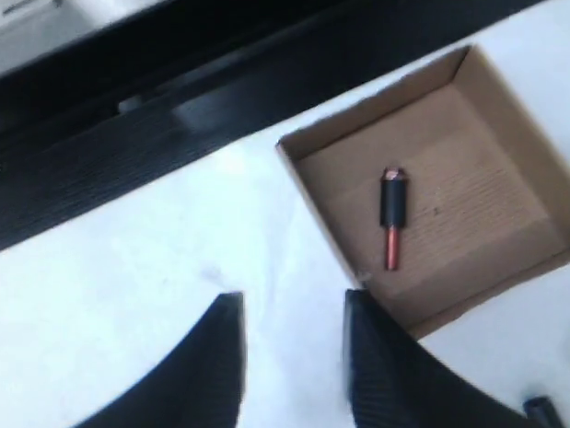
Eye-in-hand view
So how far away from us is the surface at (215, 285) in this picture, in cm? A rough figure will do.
33cm

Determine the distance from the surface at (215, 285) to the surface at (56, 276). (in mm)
121mm

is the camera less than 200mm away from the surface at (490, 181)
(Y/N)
N

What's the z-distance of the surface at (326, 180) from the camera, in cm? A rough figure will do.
34cm

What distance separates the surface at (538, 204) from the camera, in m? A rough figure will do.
0.32m

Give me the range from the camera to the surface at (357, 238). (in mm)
326mm

